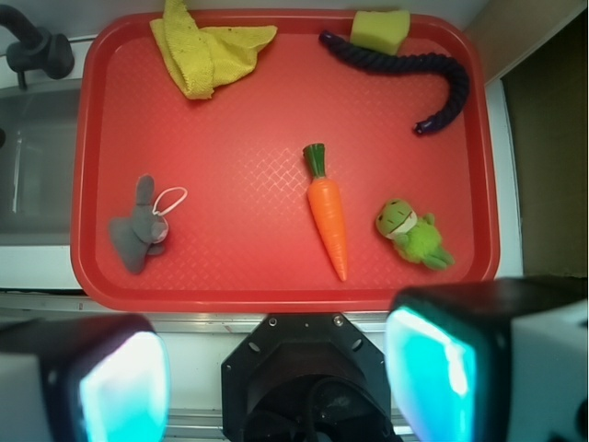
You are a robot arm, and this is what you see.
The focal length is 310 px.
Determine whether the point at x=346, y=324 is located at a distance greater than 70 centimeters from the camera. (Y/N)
N
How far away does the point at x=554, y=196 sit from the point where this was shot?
Its depth is about 26.2 centimeters.
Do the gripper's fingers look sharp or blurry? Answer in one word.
Blurry
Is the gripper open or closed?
The gripper is open.
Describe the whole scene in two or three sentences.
A red tray sits beside a sink, seen from above. On it are a carrot, a grey soft toy with a white loop, a green soft toy, a yellow cloth, a yellow sponge-like block and a dark twisted rope. Parts of the gripper show along the bottom of the photo.
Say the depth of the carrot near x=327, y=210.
Its depth is about 28.1 centimeters.
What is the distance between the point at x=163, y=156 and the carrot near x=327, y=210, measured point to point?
Roughly 17.0 centimeters.
